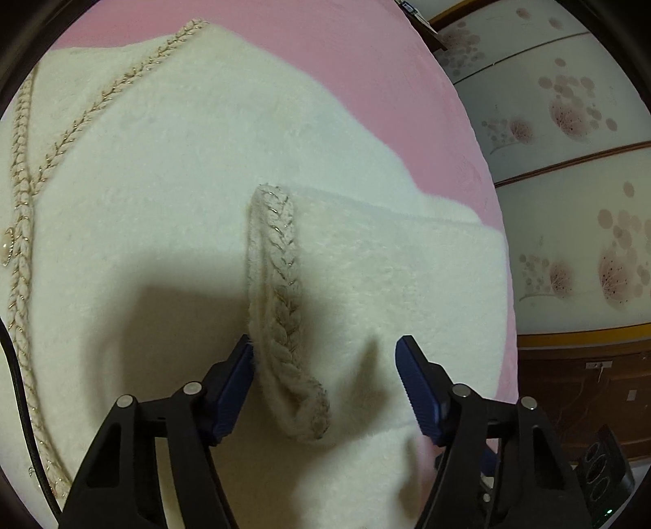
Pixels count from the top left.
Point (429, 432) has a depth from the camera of 6.6 cm.
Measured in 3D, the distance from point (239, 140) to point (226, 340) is 10.3 cm.
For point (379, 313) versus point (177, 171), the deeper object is point (379, 313).
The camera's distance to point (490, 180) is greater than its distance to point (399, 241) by 23.8 cm.
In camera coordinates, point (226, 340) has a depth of 10.8 cm.
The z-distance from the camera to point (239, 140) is 11.5 cm.
